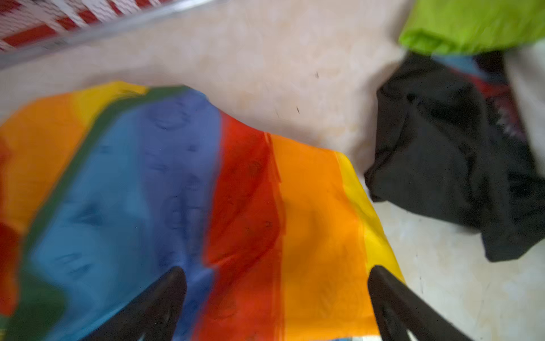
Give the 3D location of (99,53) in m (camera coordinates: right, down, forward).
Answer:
(-0.233, -0.141, 0.251)

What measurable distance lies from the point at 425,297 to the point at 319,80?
25.0cm

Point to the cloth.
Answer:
(265, 207)

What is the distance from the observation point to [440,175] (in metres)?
0.171

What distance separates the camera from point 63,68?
0.817ft

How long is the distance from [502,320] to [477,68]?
0.247m

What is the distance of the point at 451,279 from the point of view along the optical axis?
7.81 inches

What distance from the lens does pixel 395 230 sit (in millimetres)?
207

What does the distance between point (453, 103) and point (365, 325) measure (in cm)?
19.9

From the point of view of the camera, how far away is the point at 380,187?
184 mm

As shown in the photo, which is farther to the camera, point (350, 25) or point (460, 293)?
point (350, 25)

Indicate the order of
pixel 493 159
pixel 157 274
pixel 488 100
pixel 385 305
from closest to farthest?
pixel 385 305, pixel 157 274, pixel 493 159, pixel 488 100

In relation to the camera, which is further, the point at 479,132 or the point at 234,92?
the point at 234,92

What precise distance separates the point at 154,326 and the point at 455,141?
0.794 ft

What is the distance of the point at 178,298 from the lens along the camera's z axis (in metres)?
0.093

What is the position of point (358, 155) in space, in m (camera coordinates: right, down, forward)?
(0.094, -0.014, 0.220)

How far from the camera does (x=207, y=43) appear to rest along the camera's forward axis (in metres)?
0.248

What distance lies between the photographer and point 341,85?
0.233 metres
